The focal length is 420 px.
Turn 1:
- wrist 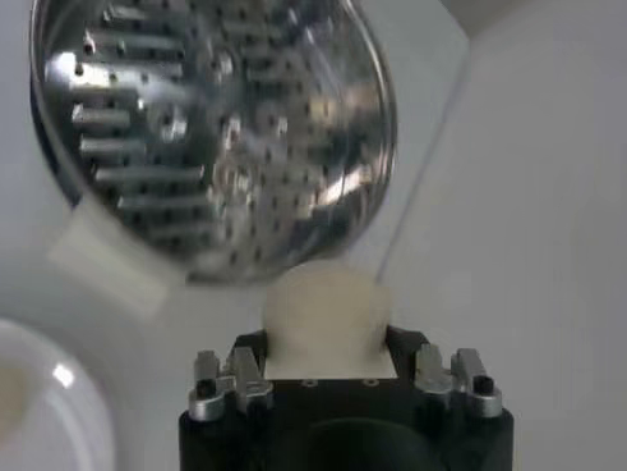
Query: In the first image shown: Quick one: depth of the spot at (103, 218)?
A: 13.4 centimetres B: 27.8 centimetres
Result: B
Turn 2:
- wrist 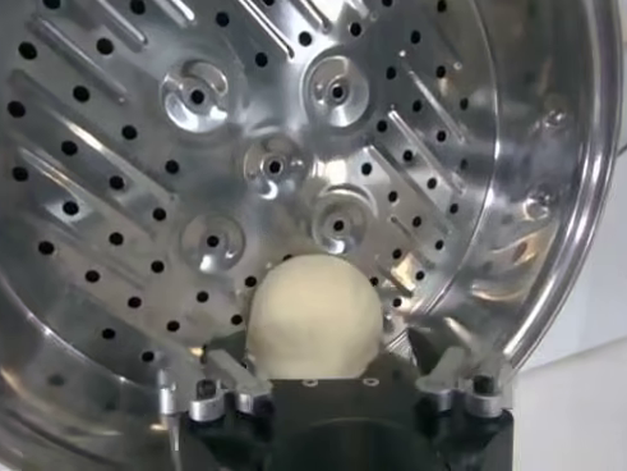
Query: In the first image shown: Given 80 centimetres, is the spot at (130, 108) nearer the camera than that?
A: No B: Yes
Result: B
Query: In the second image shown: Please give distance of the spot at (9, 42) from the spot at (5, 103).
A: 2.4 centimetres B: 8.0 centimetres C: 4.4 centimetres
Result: A
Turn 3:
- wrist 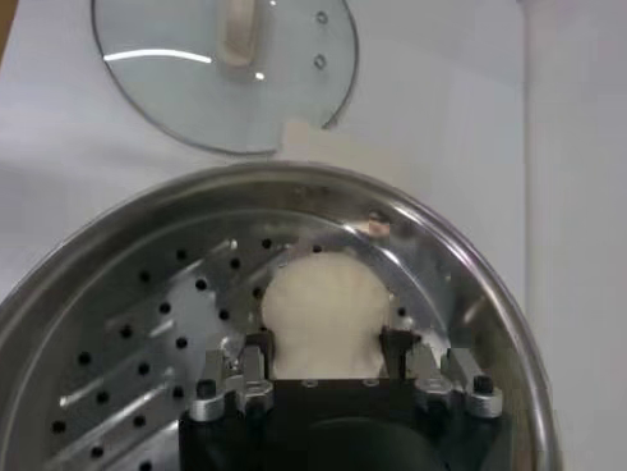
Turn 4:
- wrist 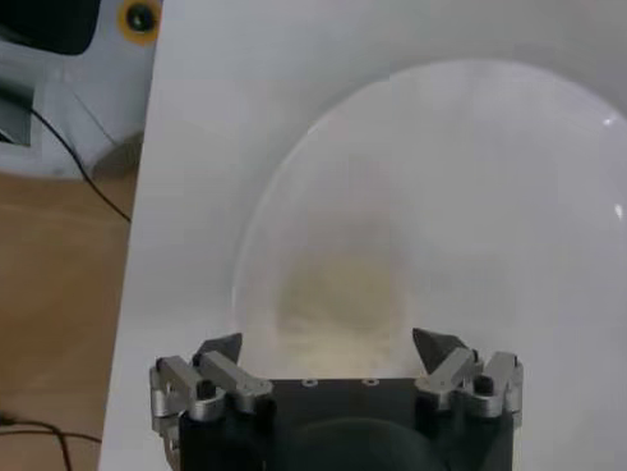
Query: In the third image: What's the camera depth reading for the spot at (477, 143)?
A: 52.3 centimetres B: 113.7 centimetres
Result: A
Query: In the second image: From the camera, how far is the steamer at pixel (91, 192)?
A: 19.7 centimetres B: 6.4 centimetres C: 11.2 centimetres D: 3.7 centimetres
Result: A
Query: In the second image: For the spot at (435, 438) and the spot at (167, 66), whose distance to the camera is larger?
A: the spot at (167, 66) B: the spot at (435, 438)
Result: A
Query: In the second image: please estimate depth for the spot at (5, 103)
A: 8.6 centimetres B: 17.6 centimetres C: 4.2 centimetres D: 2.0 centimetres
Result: B
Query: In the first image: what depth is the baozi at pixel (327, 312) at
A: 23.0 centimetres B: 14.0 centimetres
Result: A
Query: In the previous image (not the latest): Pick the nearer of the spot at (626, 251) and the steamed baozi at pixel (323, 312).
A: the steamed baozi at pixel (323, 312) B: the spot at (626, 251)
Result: A
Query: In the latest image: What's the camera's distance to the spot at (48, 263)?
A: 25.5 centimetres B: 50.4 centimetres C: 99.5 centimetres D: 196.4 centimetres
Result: C
